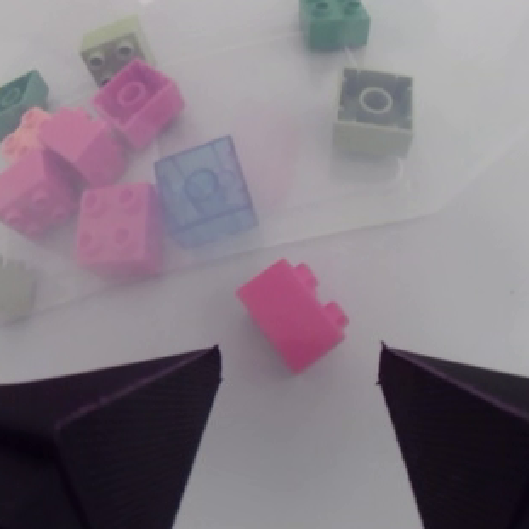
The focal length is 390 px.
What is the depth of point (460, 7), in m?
0.197
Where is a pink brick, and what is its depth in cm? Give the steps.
Position in the image: (293, 315)
Edge pixels: (265, 271), (325, 353)
Apparent size = sqrt((325 - 265)^2 + (353 - 271)^2) = 102 px
True size: about 3.0 cm
Depth = focal length * true size / apparent size = 390 * 3.0 / 102 = 11.5 cm
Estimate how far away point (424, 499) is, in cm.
7.2
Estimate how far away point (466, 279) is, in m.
0.146
